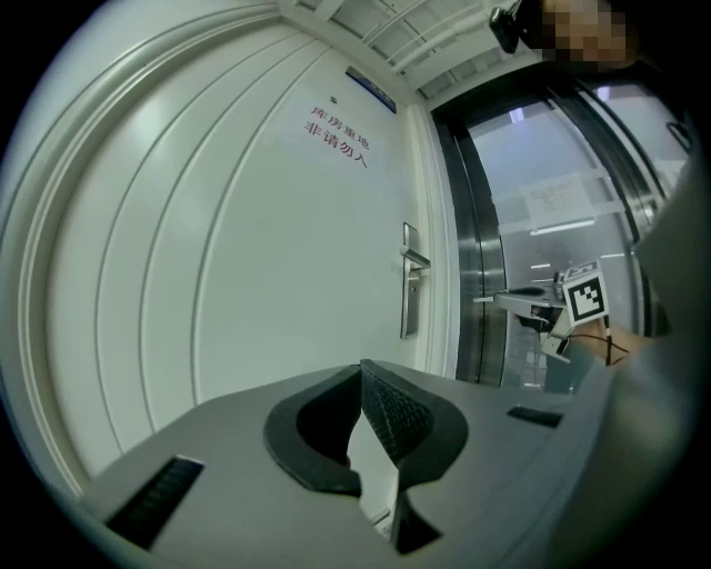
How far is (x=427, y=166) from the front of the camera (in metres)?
0.592

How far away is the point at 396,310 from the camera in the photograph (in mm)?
426

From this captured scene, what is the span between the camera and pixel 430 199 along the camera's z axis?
0.558m

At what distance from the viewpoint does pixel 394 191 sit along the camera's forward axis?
0.473 meters

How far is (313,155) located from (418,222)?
0.392 meters

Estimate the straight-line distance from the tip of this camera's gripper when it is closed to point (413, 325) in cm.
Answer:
39.1

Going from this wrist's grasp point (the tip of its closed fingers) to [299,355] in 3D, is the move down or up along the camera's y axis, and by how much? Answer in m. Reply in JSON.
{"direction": "down", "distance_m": 0.066}

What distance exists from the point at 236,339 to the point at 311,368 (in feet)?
0.440

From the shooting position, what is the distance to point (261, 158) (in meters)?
0.235

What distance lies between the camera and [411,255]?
373 millimetres

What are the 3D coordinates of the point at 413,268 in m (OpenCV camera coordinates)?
(0.159, -0.045, 0.469)

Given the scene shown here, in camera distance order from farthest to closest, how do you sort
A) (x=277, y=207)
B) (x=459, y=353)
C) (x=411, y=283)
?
(x=459, y=353), (x=411, y=283), (x=277, y=207)

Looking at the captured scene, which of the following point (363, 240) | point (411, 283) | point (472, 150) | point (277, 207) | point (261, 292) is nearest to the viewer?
point (261, 292)

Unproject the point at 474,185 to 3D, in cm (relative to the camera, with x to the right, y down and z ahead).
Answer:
(68.8, -58.7, 79.0)

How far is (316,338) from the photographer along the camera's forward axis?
0.282 m

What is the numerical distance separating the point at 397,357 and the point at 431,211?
1.644 ft

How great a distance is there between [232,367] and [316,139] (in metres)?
0.475

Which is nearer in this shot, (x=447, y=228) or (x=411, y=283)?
(x=411, y=283)

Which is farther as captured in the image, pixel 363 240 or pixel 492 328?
pixel 492 328

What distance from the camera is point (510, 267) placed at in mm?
639

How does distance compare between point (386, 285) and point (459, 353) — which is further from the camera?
point (459, 353)

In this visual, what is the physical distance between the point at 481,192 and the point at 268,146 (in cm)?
105.2

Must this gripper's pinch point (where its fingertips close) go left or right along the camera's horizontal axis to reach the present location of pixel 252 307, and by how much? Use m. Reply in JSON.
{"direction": "left", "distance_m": 0.165}

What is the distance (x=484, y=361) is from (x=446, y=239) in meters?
0.597

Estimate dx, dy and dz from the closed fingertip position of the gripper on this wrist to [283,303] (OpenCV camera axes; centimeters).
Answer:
(-12.8, -2.1, 14.4)

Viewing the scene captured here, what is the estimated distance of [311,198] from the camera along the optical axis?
29.7cm

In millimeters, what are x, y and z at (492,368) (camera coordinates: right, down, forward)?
(616, 390, 600)
